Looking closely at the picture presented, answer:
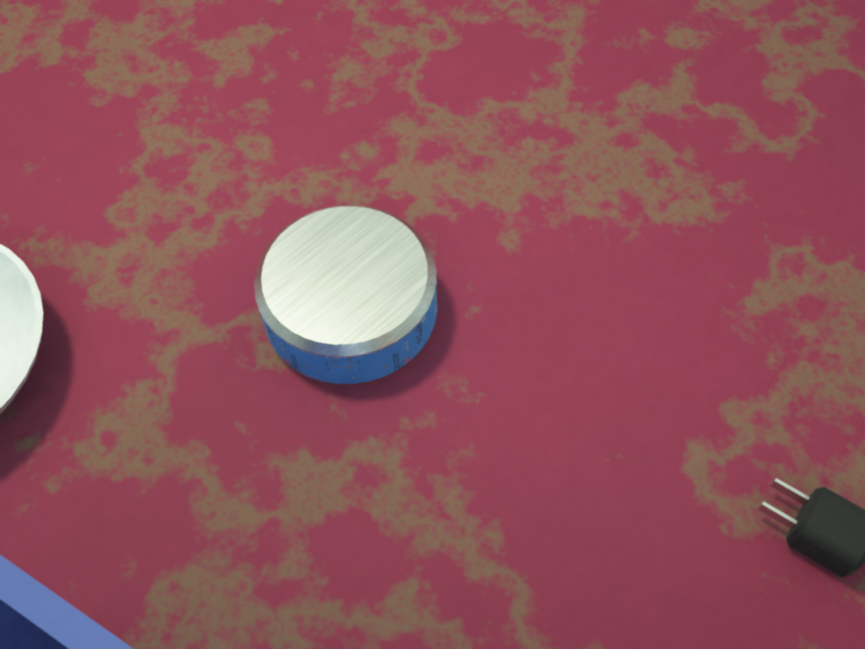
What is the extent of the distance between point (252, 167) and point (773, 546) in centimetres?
32.4

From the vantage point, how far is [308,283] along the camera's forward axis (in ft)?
1.415

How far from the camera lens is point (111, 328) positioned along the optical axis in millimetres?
461

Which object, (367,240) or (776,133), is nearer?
(367,240)

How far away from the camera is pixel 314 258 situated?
0.439 m

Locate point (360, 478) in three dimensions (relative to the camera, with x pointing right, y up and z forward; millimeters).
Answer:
(-32, -69, 419)

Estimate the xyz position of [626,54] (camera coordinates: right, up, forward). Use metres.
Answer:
(0.114, 0.159, 0.554)

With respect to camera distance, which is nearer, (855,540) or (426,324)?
(855,540)

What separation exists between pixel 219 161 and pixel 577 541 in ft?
0.916

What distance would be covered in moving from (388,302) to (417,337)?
0.073ft

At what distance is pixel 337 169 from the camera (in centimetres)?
51.2

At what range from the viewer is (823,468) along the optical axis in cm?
41.9

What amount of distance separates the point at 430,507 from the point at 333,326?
91mm

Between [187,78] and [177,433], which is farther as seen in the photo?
[187,78]

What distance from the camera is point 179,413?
1.434 feet

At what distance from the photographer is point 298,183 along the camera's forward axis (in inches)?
19.95

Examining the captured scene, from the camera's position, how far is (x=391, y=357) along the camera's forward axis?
0.429 meters
